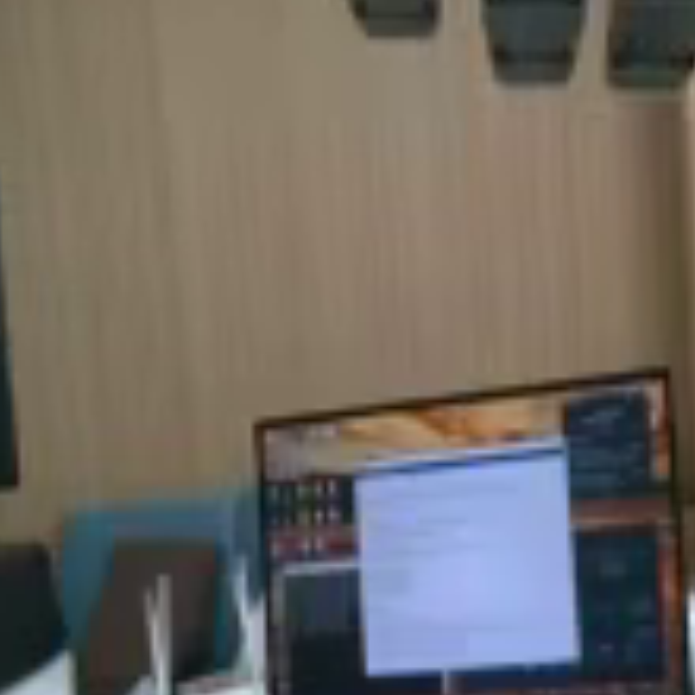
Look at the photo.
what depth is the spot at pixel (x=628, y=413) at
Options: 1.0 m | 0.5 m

1.0 m

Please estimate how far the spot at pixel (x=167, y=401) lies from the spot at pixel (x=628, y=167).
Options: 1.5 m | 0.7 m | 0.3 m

1.5 m

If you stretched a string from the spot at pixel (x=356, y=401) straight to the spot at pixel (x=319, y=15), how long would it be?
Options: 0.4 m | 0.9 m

0.9 m

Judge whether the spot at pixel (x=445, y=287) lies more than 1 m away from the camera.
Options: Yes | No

Yes

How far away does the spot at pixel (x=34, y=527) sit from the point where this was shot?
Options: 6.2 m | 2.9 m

2.9 m

